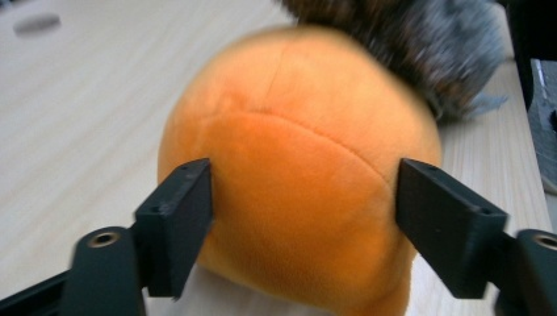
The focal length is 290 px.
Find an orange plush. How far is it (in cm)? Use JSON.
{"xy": [304, 121], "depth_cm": 8.5}
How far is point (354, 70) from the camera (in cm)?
10.8
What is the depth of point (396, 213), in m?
0.093
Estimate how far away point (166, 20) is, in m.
0.341
